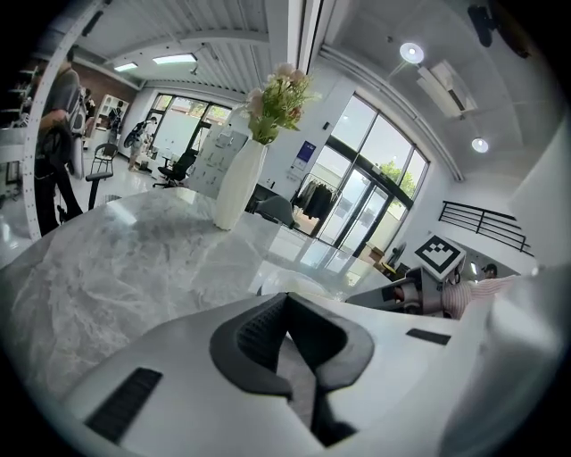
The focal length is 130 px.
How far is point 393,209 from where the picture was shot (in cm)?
359.6

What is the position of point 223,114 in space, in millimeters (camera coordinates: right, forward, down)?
(-1648, 2790, -3041)

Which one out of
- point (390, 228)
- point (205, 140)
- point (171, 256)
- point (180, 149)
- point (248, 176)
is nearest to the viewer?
point (171, 256)

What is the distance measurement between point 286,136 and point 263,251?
3.291m

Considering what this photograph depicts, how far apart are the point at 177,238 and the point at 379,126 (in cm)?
493.1

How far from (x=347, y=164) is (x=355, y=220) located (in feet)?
5.150

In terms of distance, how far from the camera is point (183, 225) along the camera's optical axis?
0.239 meters

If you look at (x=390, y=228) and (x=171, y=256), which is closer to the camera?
(x=171, y=256)

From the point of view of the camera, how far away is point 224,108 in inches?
107.79

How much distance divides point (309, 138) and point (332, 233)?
101.36 inches

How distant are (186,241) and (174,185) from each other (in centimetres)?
359.2

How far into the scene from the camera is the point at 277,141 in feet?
9.203

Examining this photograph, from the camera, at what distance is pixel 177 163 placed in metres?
2.533

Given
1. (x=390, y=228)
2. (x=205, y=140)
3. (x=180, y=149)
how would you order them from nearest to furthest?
(x=205, y=140) < (x=180, y=149) < (x=390, y=228)

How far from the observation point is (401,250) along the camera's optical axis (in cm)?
338.7

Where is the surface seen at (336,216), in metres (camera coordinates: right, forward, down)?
(1.440, 3.634, -0.334)

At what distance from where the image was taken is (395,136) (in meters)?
2.936

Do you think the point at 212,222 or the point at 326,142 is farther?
the point at 326,142

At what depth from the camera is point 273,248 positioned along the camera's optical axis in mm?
363

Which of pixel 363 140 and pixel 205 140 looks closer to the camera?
pixel 205 140

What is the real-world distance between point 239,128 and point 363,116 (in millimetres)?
3320

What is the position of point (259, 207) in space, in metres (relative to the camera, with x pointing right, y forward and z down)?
(-0.304, 1.545, -0.243)

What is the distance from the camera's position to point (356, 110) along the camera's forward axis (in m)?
2.725
